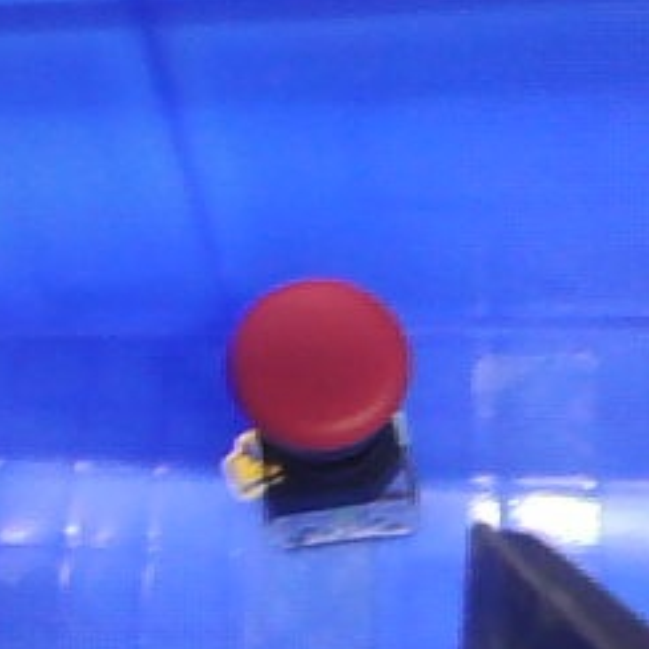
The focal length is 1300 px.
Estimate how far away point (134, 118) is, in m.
0.282
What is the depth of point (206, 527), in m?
0.325
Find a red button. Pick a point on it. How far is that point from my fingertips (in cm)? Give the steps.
Where the fingertips would meet: pixel (159, 639), depth ≈ 11.7 cm
Red button: pixel (320, 360), depth ≈ 26.2 cm
Forward = object depth − fingertip depth = 26.2 − 11.7 = 14.5 cm
Right of the fingertips ≈ 3.3 cm
Down from the fingertips ≈ -1.7 cm
Distance = √(forward² + right² + down²) = √(14.5² + 3.3² + (-1.7)²) = 15.0 cm
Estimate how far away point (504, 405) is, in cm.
32.4
